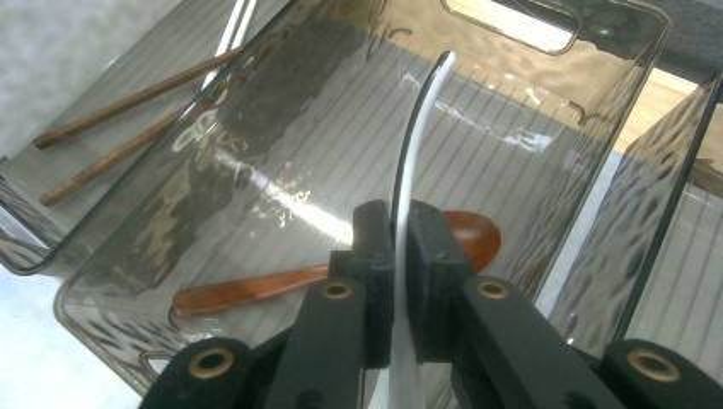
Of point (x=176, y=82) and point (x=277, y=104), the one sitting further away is point (x=176, y=82).
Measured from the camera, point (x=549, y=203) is 20.4 cm away.
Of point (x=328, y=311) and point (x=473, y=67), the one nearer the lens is point (x=328, y=311).
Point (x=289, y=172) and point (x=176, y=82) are 11.0 cm apart.
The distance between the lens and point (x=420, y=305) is 7.9 cm.
